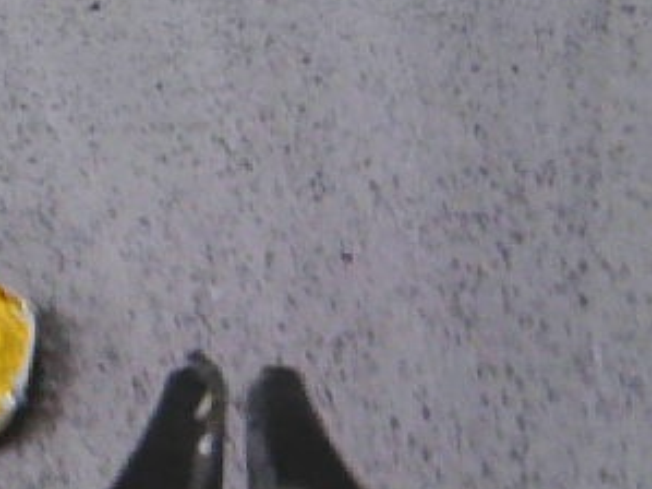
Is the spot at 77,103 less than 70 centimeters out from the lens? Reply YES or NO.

YES

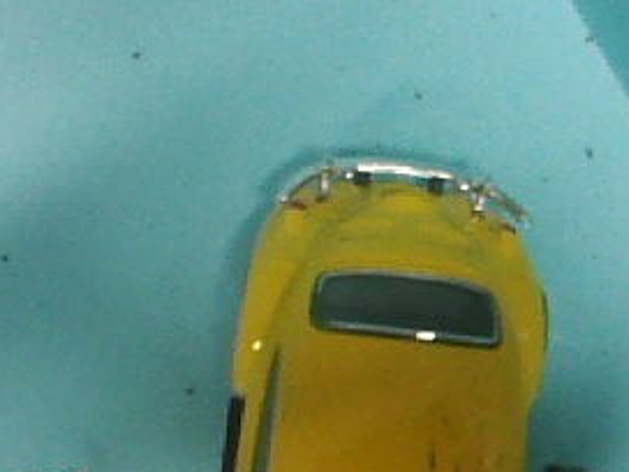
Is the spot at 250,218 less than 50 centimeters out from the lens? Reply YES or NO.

YES

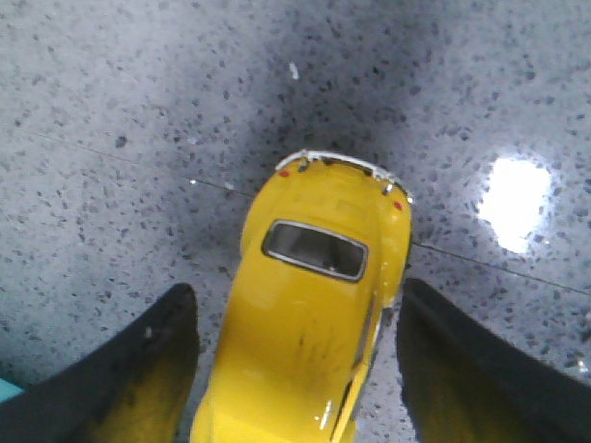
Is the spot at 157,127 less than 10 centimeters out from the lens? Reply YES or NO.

NO

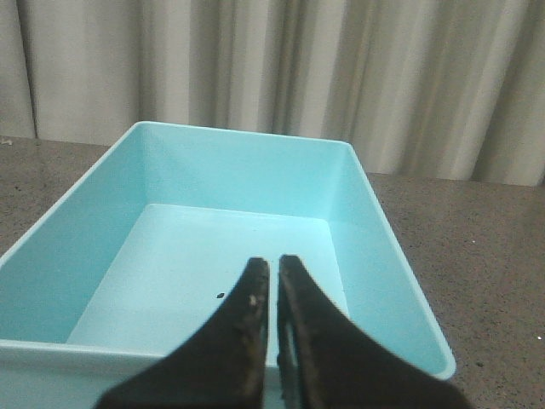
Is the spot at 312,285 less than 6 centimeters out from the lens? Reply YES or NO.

NO

